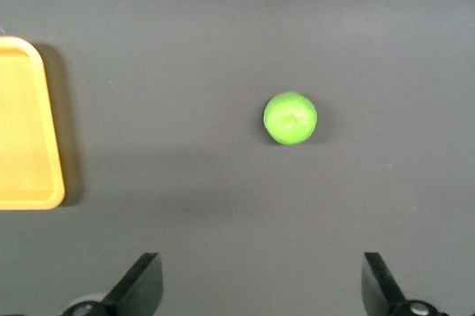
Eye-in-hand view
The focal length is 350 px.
Query: will need to grip the apple, how wide is it
Roughly is fine.
Result: around 8cm
Query: what is distance of the apple to the camera
Roughly is fine.
Result: around 46cm
Query: How far from the camera would you say the tray is? Roughly is fine.
Result: around 56cm
